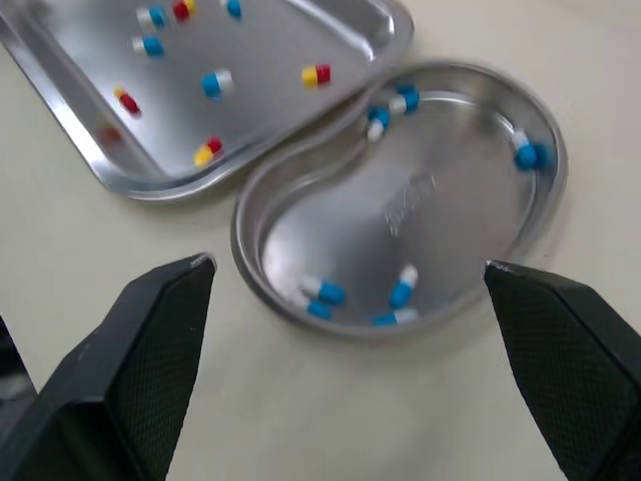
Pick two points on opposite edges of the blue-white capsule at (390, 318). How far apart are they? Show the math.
Real span ≈ 1.9 cm
Edge pixels: (372, 323), (416, 313)
Span in pixels = sqrt((416 - 372)^2 + (323 - 313)^2) = 45 px
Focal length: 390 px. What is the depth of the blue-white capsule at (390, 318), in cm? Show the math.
Depth = focal length * real span / span in pixels = 390 * 1.9 / 45 = 16.5 cm
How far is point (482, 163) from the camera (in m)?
0.217
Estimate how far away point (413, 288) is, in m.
0.181
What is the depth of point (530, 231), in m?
0.178
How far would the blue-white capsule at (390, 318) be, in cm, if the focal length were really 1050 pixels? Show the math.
Depth = focal length * real span / span in pixels = 1050 * 1.9 / 45 = 44.3 cm
